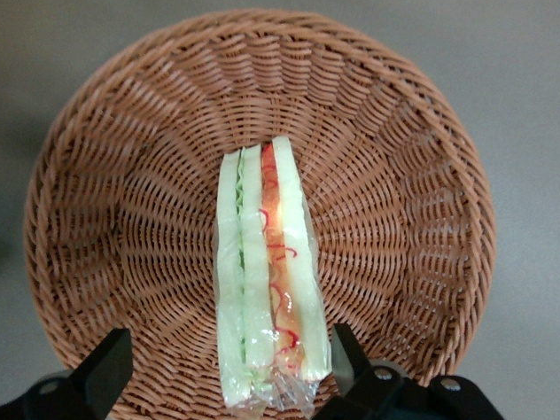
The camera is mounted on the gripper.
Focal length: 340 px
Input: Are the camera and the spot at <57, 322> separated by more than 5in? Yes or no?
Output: yes
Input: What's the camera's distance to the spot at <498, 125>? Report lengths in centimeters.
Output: 25.6cm
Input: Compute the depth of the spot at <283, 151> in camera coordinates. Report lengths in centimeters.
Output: 21.6cm
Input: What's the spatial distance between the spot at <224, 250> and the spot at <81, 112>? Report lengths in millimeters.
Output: 119mm
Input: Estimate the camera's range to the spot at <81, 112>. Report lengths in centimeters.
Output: 20.2cm
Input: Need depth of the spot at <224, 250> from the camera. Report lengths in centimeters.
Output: 18.2cm
